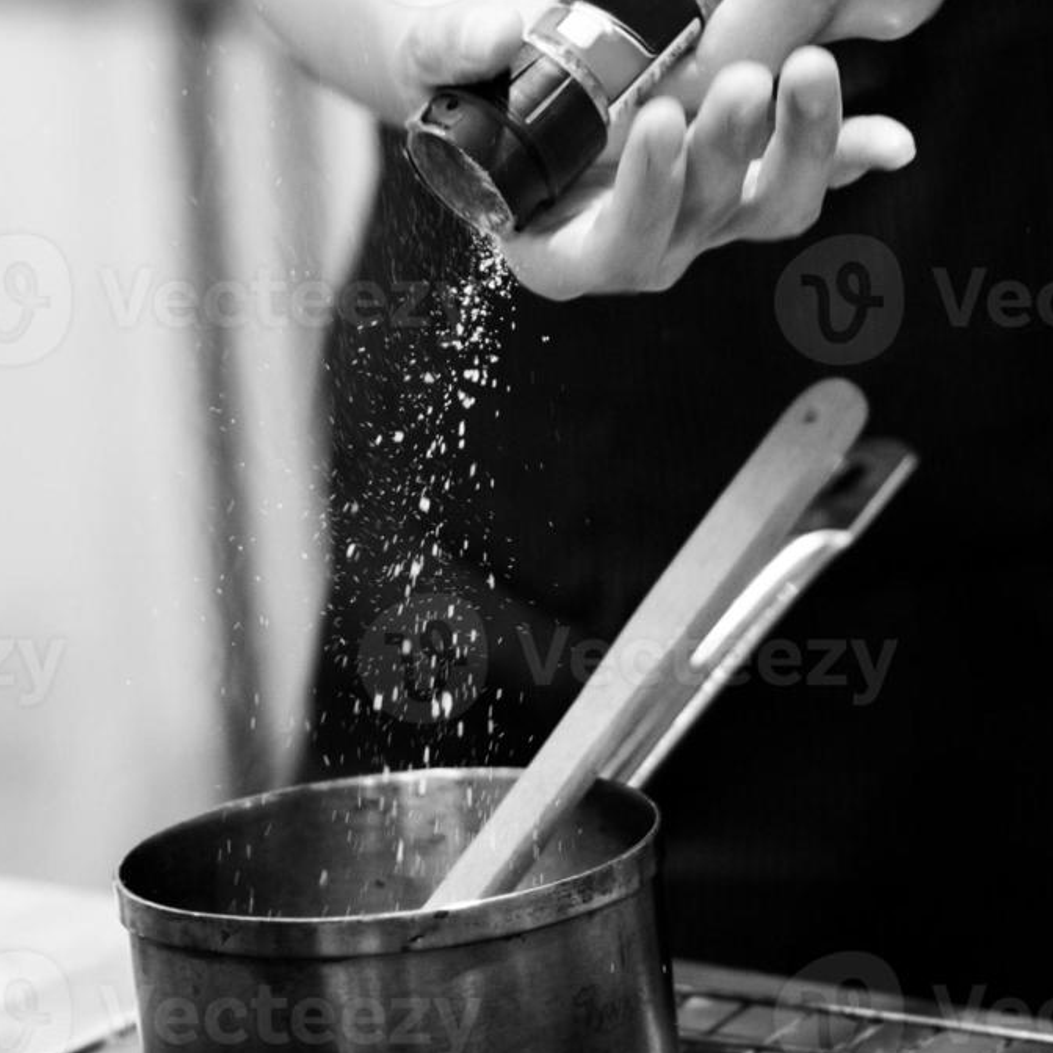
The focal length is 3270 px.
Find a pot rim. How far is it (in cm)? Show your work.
Pixel: (390, 922)
Edges: (119, 919), (652, 862)
Apparent span = sqrt((652 - 119)^2 + (919 - 862)^2) = 536 px
True span: about 14.3 cm
Distance from the camera = focal length * true span / apparent span = 3270 * 14.3 / 536 = 87.2 cm
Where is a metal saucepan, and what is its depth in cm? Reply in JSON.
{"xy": [442, 984], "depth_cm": 86.7}
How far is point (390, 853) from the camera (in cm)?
99.3
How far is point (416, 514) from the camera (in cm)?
119.8
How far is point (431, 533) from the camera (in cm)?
121.0
